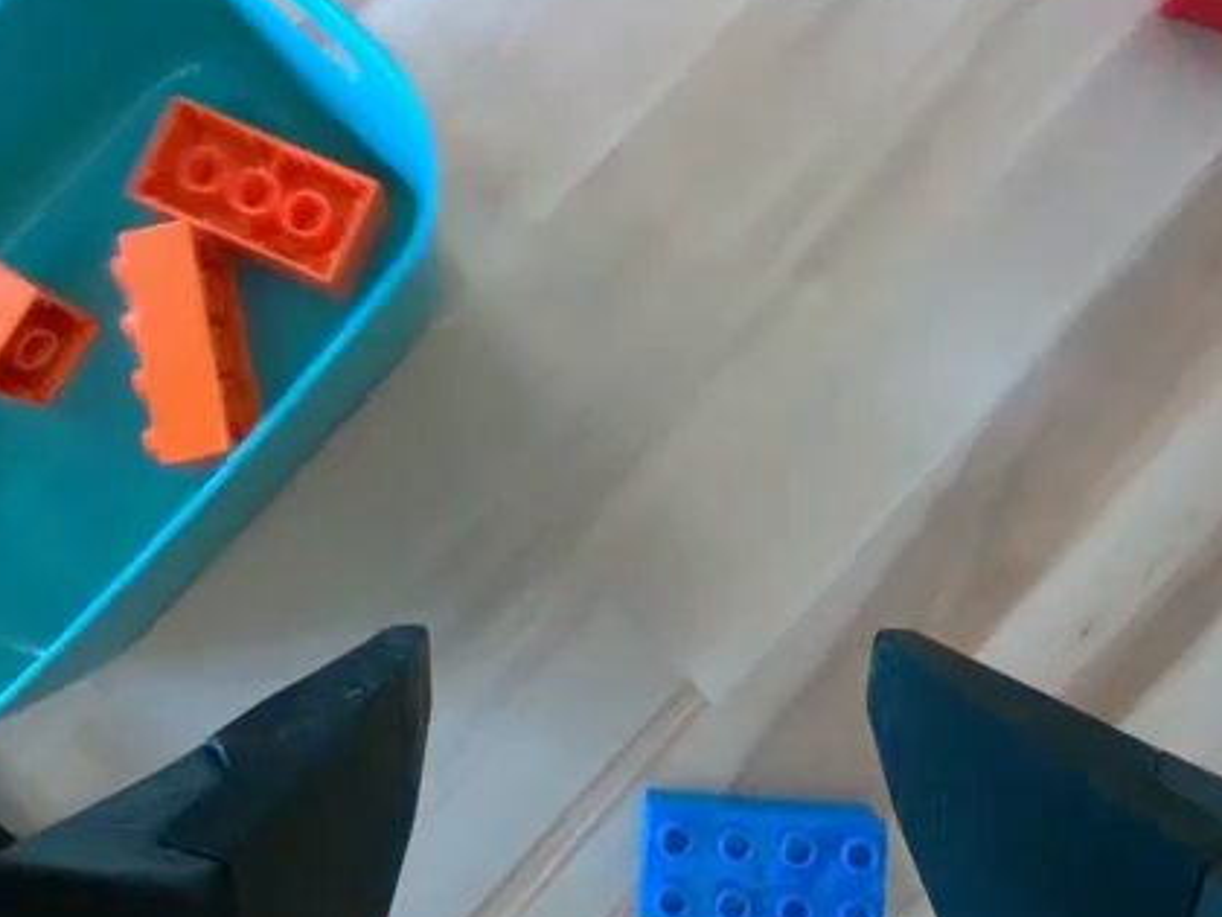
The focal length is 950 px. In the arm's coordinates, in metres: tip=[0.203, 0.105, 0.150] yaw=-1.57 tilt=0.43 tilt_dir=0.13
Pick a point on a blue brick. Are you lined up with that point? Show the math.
Blue brick: at (760, 866)
Spot straight below the gripper: (653, 624)
Error right in the picture ~ 0.029 m
Error up in the picture ~ -0.066 m
Picture right, in the arm's axes = (cos(yaw), sin(yaw)) = (cos(-1.57), sin(-1.57)) = (0.001, -1.000)
Picture up, in the arm's axes = (-sin(yaw), cos(yaw)) = (1.000, 0.001)
Move = error right * picture right + error up * picture up = 0.029 * (0.001, -1.000) + (-0.066) * (1.000, 0.001) = (-0.066, -0.029) m
New position = tip + move = (0.203, 0.105) + (-0.066, -0.029) = (0.137, 0.076) m
Distance to move = sqrt((-0.066)**2 + (-0.029)**2) = 0.072 m
Lined up (within 0.02 m)? 0.072 >= 0.02, so no
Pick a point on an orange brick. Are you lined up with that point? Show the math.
Orange brick: at (10, 339)
Spot straight below the gripper: (653, 624)
Error right in the picture ~ -0.181 m
Error up in the picture ~ 0.081 m
Picture right, in the arm's axes = (cos(yaw), sin(yaw)) = (cos(-1.57), sin(-1.57)) = (0.001, -1.000)
Picture up, in the arm's axes = (-sin(yaw), cos(yaw)) = (1.000, 0.001)
Move = error right * picture right + error up * picture up = -0.181 * (0.001, -1.000) + 0.081 * (1.000, 0.001) = (0.081, 0.181) m
New position = tip + move = (0.203, 0.105) + (0.081, 0.181) = (0.284, 0.286) m
Distance to move = sqrt(0.081**2 + 0.181**2) = 0.198 m
Lined up (within 0.02 m)? 0.198 >= 0.02, so no
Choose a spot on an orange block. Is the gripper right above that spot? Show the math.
Orange block: at (237, 181)
Spot straight below the gripper: (653, 624)
Error right in the picture ~ -0.118 m
Error up in the picture ~ 0.126 m
Picture right, in the arm's axes = (cos(yaw), sin(yaw)) = (cos(-1.57), sin(-1.57)) = (0.001, -1.000)
Picture up, in the arm's axes = (-sin(yaw), cos(yaw)) = (1.000, 0.001)
Move = error right * picture right + error up * picture up = -0.118 * (0.001, -1.000) + 0.126 * (1.000, 0.001) = (0.126, 0.118) m
New position = tip + move = (0.203, 0.105) + (0.126, 0.118) = (0.329, 0.223) m
Distance to move = sqrt(0.126**2 + 0.118**2) = 0.173 m
Lined up (within 0.02 m)? 0.173 >= 0.02, so no
